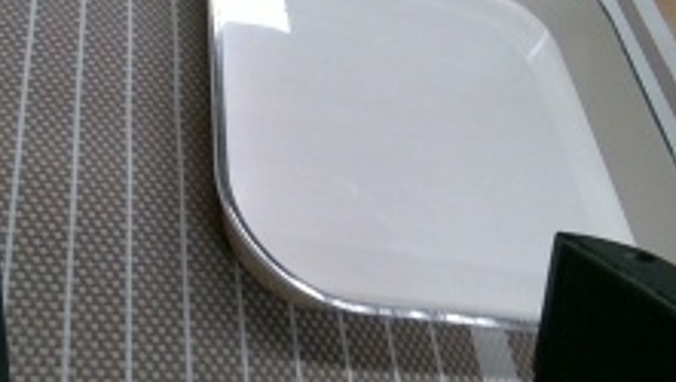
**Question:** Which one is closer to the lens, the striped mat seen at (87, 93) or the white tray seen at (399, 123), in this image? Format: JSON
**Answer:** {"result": "striped mat"}

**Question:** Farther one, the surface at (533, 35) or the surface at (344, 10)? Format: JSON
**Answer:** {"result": "surface at (533, 35)"}

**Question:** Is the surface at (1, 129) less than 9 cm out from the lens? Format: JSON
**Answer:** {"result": false}

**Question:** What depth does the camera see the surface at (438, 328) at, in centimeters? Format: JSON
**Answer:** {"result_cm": 17.1}

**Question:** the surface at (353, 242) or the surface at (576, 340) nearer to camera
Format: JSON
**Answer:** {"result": "surface at (576, 340)"}

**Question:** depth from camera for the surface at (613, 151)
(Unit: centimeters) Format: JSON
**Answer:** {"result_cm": 24.3}

